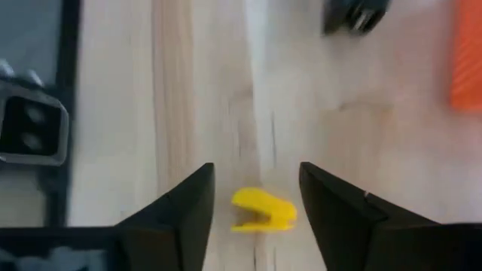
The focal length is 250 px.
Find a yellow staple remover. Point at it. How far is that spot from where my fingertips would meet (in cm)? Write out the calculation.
Where the fingertips would meet: pixel (264, 176), depth: about 10.9 cm
Yellow staple remover: pixel (263, 209), depth: about 14.4 cm
Forward = object depth - fingertip depth = 14.4 - 10.9 = 3.5 cm
Right of the fingertips: about 0.3 cm
Down from the fingertips: about 2.5 cm
Straight-line distance = sqrt(forward^2 + right^2 + down^2) = sqrt(3.5^2 + 0.3^2 + 2.5^2) = 4.3 cm
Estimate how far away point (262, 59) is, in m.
0.17
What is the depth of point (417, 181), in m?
0.15
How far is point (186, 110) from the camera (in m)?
0.17
